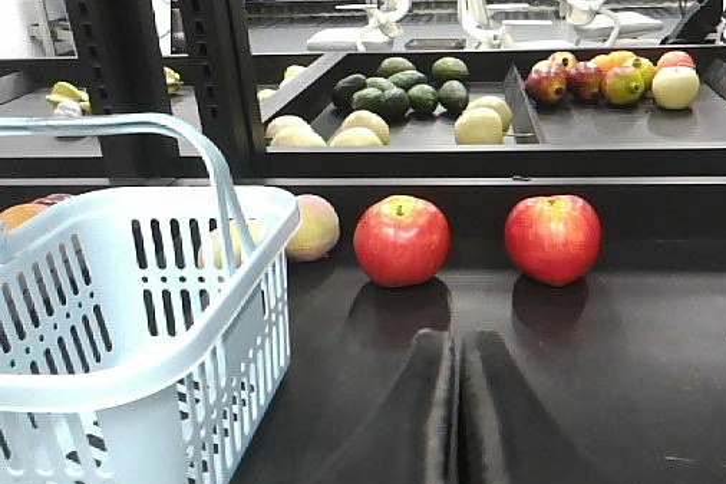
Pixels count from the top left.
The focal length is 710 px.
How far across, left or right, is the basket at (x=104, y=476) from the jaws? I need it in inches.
7.2 in left
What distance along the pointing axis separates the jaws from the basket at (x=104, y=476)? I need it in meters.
0.202 m
